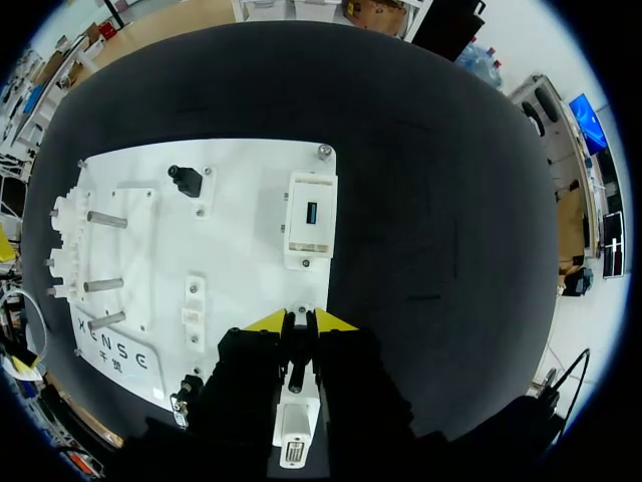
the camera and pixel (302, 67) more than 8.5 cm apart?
yes
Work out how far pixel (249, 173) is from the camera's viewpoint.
13.7 cm
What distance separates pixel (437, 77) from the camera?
16.6 cm
